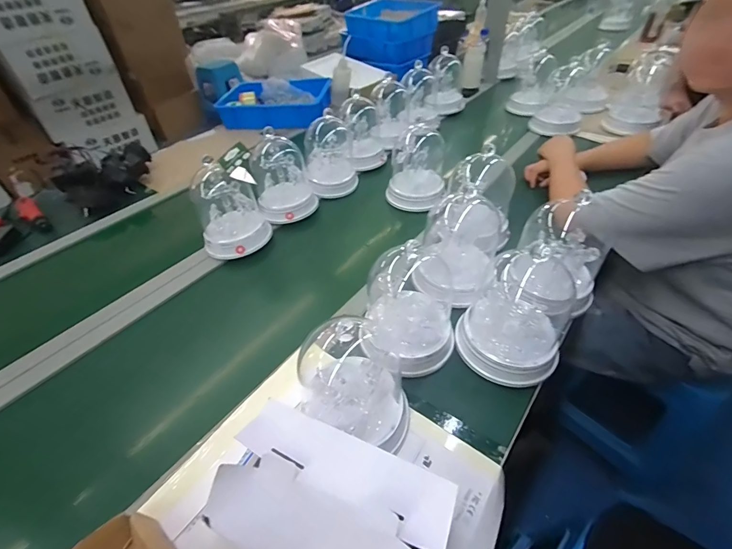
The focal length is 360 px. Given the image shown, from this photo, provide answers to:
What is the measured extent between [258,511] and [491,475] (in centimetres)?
28.9

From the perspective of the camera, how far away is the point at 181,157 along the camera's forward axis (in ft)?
3.753

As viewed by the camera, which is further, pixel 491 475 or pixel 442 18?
pixel 442 18

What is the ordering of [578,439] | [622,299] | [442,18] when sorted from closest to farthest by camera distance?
[622,299]
[578,439]
[442,18]

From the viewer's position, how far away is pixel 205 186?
733mm

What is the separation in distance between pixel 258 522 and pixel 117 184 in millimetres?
1022

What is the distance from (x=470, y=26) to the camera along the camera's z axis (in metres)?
1.978

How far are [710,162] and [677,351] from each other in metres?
0.385

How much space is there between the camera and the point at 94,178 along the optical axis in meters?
0.946

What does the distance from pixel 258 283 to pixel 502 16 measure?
1.369 meters

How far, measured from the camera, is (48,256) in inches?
32.68

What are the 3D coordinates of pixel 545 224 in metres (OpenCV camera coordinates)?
(0.290, -0.083, 0.590)

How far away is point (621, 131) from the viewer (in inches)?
44.27

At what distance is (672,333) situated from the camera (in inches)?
30.35

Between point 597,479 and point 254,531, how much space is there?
1.094m

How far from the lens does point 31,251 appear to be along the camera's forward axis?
0.839 meters

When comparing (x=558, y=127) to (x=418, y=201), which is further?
(x=558, y=127)

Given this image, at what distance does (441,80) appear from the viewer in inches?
51.48

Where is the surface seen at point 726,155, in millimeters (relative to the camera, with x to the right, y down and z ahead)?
(555, -186, 572)

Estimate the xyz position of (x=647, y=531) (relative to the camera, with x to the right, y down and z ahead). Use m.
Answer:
(0.446, 0.406, 0.599)

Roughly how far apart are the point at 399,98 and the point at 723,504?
5.239ft

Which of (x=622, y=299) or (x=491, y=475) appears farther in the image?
(x=622, y=299)

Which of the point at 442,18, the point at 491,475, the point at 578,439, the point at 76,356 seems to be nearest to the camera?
the point at 491,475
